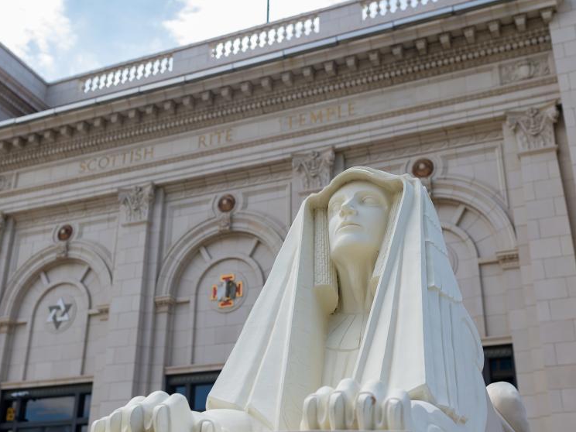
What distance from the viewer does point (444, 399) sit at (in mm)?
3896

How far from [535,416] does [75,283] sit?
10918mm

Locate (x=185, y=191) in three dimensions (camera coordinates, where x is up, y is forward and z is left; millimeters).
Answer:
(591, 17833, 2487)

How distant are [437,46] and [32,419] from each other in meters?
12.4

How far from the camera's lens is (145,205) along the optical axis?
17570 mm

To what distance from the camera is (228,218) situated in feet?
55.6

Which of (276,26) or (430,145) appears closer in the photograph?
(430,145)

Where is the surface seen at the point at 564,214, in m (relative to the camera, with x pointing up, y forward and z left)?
(0.02, 13.67, -5.02)

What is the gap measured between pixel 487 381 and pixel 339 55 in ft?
24.6

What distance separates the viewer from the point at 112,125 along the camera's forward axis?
1842 centimetres

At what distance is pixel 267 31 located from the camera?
62.1ft

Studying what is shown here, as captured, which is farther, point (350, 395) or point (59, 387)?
point (59, 387)

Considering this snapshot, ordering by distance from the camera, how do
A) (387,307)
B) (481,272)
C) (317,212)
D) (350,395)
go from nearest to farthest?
1. (350,395)
2. (387,307)
3. (317,212)
4. (481,272)

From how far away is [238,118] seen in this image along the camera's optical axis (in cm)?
1756

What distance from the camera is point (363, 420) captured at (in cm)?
325

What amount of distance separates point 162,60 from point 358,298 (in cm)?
1634

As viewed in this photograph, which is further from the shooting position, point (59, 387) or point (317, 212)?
point (59, 387)

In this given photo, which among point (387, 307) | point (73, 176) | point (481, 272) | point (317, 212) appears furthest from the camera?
point (73, 176)

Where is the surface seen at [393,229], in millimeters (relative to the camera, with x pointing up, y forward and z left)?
(-86, 4734, -671)

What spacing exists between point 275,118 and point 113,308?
5.74m

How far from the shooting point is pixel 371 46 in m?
16.0

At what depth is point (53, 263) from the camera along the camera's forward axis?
60.6ft

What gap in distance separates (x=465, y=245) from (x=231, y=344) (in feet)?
17.3
